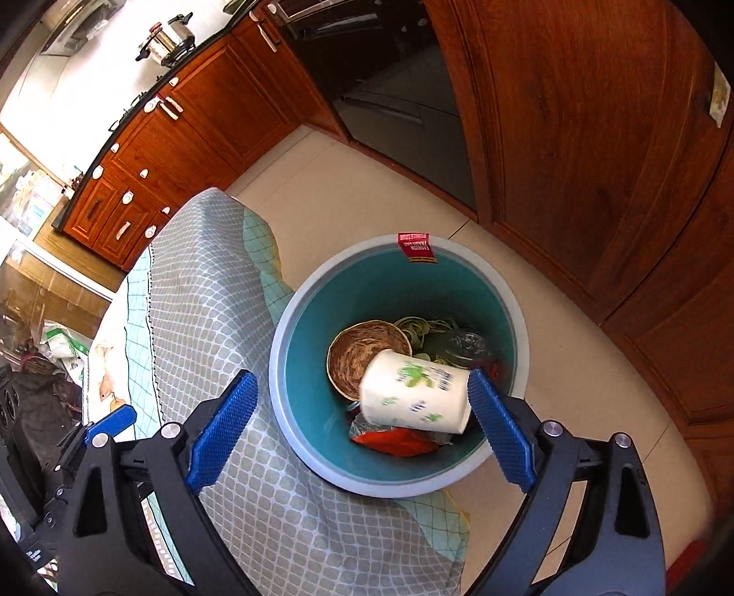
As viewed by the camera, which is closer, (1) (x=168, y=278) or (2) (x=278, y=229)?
(1) (x=168, y=278)

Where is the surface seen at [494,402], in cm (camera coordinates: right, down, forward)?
(4.4, 3.6, 8.5)

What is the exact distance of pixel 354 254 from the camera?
27.9 cm

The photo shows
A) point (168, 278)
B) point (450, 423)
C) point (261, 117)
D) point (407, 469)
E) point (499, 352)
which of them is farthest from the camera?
point (261, 117)

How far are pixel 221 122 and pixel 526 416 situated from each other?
144.3cm

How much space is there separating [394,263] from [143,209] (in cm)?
139.7

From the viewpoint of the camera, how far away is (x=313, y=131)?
1.264 meters

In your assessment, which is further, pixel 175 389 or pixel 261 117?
pixel 261 117

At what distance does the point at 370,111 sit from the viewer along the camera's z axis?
627 millimetres

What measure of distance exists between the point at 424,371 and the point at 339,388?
0.414 ft

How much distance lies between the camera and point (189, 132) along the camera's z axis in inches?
36.54

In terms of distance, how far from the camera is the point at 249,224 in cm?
51.8

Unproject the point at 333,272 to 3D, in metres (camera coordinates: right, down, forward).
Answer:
(-0.034, -0.026, 0.287)

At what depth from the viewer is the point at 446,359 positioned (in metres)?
0.287

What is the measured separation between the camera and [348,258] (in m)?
0.281

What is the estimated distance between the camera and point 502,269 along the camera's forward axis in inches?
25.19

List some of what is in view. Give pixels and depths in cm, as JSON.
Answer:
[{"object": "teal bin", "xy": [293, 413], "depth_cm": 24.0}]

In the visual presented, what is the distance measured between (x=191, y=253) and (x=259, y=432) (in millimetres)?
253
